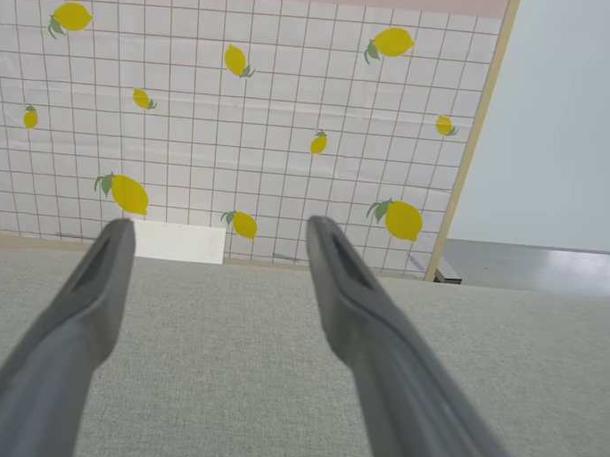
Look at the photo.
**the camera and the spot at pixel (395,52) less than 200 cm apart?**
Yes

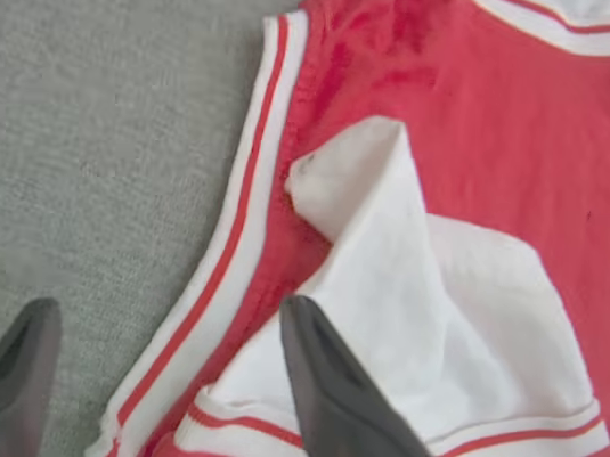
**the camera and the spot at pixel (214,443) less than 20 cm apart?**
Yes

